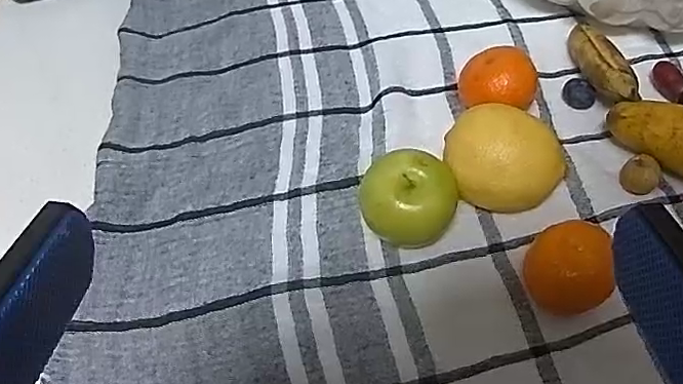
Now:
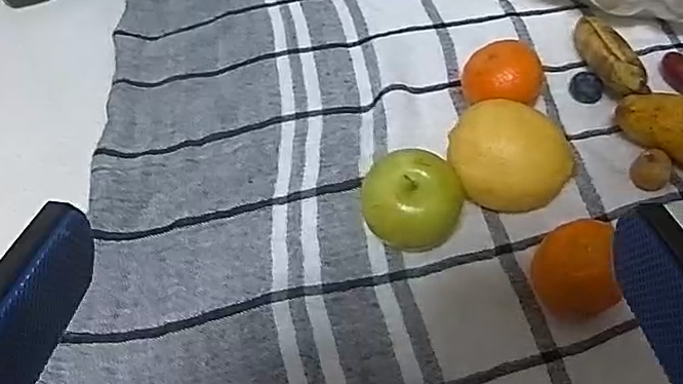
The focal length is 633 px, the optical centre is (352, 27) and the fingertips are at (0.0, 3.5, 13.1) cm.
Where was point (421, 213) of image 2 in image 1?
[418, 211]
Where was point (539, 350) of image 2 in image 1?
[529, 345]
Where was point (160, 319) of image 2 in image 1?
[163, 309]
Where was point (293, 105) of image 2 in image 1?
[294, 104]
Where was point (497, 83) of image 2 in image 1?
[493, 88]
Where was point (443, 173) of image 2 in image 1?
[440, 172]
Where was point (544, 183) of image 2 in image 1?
[537, 185]
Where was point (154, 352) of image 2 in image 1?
[157, 341]
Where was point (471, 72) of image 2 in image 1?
[468, 76]
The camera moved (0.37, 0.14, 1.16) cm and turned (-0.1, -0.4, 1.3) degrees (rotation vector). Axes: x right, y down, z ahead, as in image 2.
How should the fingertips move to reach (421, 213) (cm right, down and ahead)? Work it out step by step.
In image 1: (418, 211)
Lens distortion: small
Without the rotation = (418, 211) rotated by (0.1, 0.4, -1.3) degrees = (427, 208)
Shift in x = 427 - 421 = 6 px, too small to triangulate
Depth ~ 27.1 cm
Right of the camera ~ 3.1 cm
Down from the camera ~ 8.2 cm
Offset = (right, down, depth) - fingertips = (3.1, 8.2, 27.1) - (0.0, 3.5, 13.1) = (3.1, 4.7, 14.0) cm
Between the fingers? no
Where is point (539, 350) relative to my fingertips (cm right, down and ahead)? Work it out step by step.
In image 1: (529, 345)
Lens distortion: too large to triangulate
Depth ~ 24.1 cm
Right of the camera ~ 8.1 cm
Down from the camera ~ 14.0 cm
Offset = (right, down, depth) - fingertips = (8.1, 14.0, 24.1) - (0.0, 3.5, 13.1) = (8.1, 10.5, 11.0) cm
Between the fingers? no
